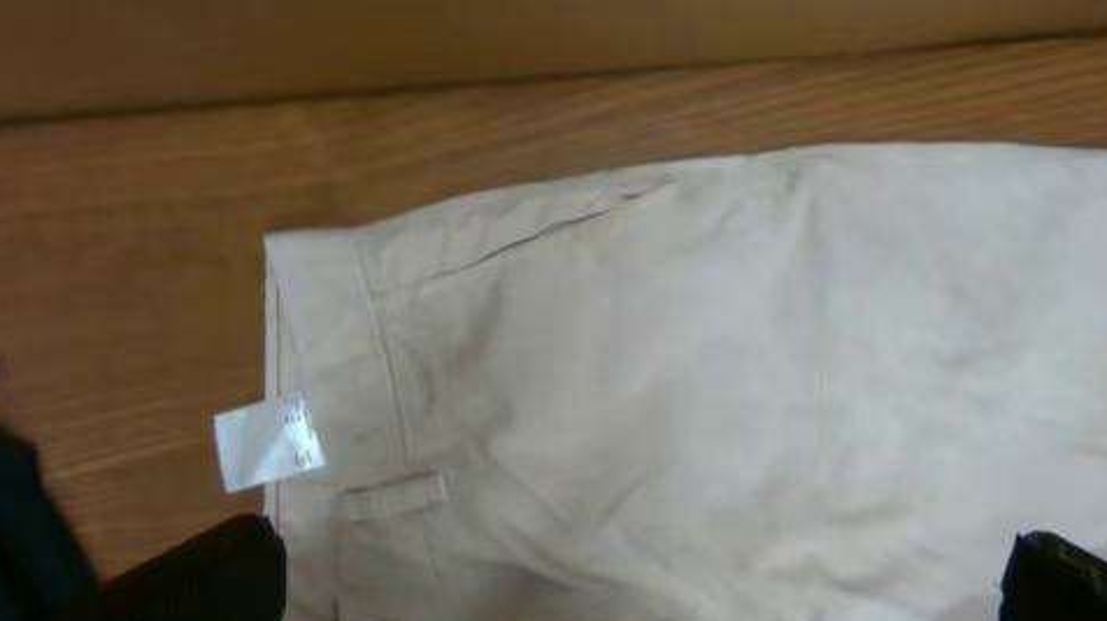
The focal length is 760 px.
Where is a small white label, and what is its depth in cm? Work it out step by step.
Pixel: (266, 431)
Edges: (220, 454), (312, 429)
Size in pixels = sqrt((312 - 220)^2 + (454 - 429)^2) = 95 px
True size: about 4.2 cm
Distance = focal length * true size / size in pixels = 760 * 4.2 / 95 = 33.6 cm
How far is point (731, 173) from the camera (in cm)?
40.5
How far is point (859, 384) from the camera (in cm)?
38.7
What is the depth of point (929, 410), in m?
0.39
